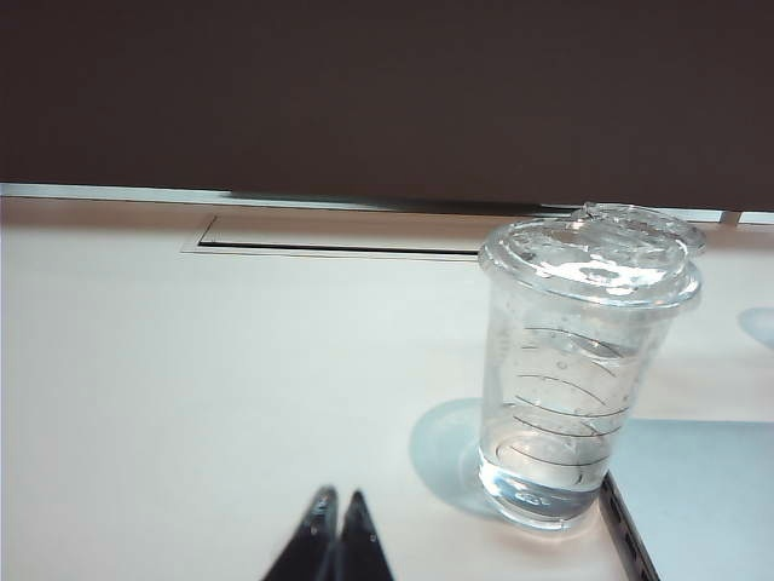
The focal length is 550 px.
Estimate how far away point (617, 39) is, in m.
0.618
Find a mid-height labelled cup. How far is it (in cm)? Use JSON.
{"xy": [589, 291], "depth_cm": 22.4}
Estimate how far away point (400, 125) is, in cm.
65.6
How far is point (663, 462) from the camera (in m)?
0.314
